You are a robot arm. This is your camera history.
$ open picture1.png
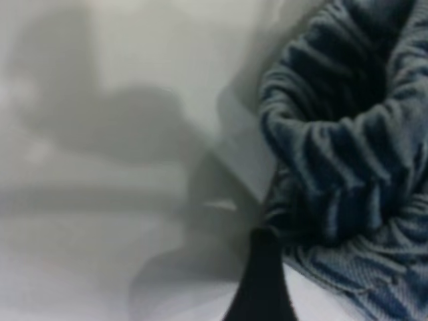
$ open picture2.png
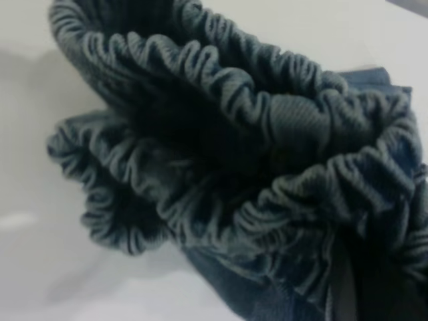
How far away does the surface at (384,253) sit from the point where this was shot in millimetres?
108

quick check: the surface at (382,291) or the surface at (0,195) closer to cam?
surface at (382,291)

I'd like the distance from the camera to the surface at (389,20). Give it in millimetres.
445

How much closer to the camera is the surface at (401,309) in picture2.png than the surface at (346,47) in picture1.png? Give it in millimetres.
42

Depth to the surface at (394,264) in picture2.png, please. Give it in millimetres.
104

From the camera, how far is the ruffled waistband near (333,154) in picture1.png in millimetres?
112

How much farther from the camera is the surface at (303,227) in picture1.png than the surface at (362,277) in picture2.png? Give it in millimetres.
32

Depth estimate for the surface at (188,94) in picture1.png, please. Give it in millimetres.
118

